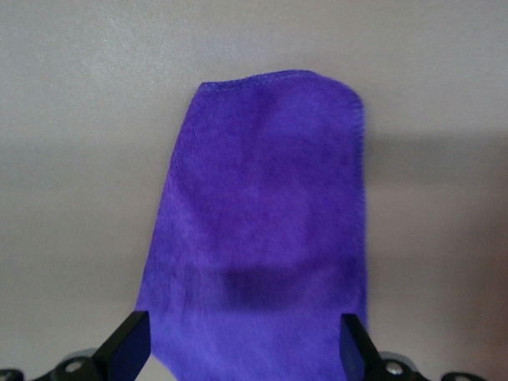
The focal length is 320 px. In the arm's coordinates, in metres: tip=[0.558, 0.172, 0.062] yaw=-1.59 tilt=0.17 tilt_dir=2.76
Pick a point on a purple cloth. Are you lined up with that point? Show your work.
Purple cloth: at (255, 269)
Going straight down, the gripper lands at: (257, 268)
Gap right in the image: about -0.002 m
Gap up in the image: about -0.001 m
Image right, in the arm's axes = (cos(yaw), sin(yaw)) = (cos(-1.59), sin(-1.59)) = (-0.019, -1.000)
Image up, in the arm's axes = (-sin(yaw), cos(yaw)) = (1.000, -0.019)
Move = gap right * image right + gap up * image up = -0.002 * (-0.019, -1.000) + (-0.001) * (1.000, -0.019) = (-0.001, 0.002) m
New position = tip + move = (0.558, 0.172) + (-0.001, 0.002) = (0.557, 0.174) m
Length of the move = sqrt((-0.001)^2 + 0.002^2) = 0.002 m
Lined up (within 0.02 m)? 0.002 < 0.02, so yes
